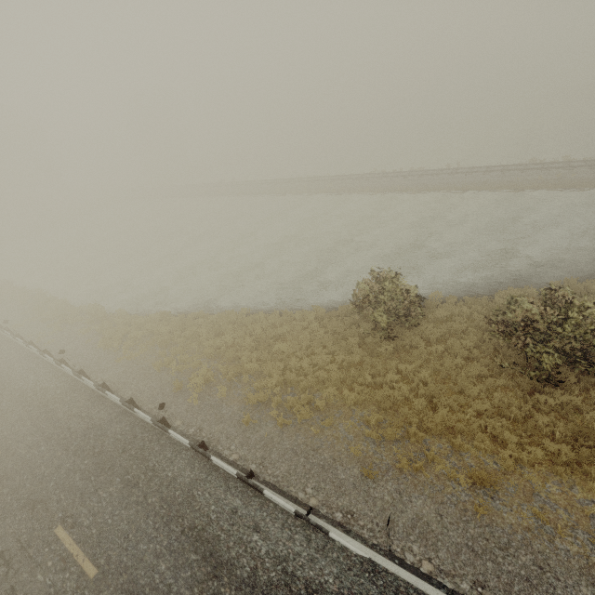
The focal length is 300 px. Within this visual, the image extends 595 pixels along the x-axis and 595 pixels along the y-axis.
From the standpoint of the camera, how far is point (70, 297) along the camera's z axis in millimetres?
24312

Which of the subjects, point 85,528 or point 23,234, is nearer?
point 85,528

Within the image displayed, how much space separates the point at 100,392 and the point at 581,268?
2370cm

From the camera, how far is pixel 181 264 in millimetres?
25922

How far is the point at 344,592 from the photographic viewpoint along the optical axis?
21.4 ft

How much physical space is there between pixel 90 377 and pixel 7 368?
19.3 ft

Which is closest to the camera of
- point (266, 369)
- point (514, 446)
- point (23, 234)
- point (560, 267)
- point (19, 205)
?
point (514, 446)

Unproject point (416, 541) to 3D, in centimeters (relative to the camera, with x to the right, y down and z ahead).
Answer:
(288, 588, 716)

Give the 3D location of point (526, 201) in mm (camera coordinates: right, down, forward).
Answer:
(17501, -7348, 22719)

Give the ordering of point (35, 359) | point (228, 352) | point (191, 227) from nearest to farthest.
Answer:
point (228, 352)
point (35, 359)
point (191, 227)

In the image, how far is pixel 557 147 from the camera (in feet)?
106

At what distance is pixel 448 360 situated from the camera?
36.6 feet

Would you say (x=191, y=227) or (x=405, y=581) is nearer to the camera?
(x=405, y=581)

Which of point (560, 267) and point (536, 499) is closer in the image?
point (536, 499)

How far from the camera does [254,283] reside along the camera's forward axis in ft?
66.9

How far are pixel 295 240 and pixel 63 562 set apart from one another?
72.1 feet

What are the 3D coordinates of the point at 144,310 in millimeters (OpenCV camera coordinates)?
(-10185, 836, 19812)
